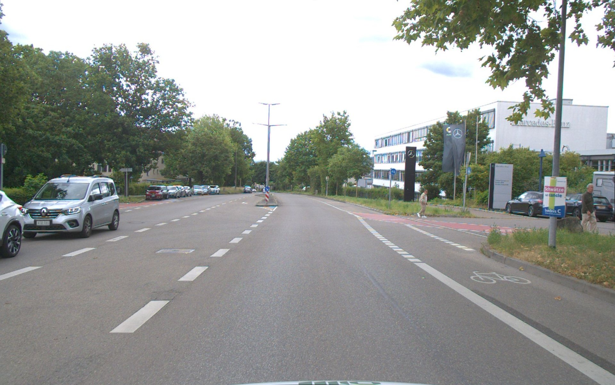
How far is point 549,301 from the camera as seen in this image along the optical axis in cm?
718

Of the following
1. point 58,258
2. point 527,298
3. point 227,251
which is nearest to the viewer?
point 527,298

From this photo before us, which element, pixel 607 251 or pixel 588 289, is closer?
pixel 588 289

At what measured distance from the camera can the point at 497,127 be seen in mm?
62199

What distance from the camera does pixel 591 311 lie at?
21.7 feet

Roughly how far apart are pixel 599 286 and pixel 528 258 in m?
2.74

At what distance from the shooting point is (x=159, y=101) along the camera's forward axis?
55.2 m

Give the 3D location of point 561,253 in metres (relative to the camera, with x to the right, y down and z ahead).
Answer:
(4.94, 1.21, 10.28)

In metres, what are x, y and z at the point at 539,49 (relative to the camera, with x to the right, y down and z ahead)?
(4.07, -2.38, 9.26)

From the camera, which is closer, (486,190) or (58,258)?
(58,258)

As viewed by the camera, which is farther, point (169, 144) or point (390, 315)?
point (169, 144)

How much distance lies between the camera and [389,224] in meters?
23.9

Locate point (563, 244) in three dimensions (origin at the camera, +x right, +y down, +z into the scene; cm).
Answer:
(594, 124, 1223)

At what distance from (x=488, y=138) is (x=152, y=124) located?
124ft

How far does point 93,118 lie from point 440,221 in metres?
41.5

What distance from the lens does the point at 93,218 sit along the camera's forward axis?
52.1 feet

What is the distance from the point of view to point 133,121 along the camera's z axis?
52691 millimetres

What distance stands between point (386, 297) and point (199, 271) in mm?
3679

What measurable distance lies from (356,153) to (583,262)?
49718mm

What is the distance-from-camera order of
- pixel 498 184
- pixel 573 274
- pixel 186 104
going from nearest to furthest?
pixel 573 274, pixel 498 184, pixel 186 104

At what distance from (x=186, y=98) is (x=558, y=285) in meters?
54.3

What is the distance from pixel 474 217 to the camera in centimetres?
2863

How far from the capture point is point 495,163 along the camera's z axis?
36.2 metres
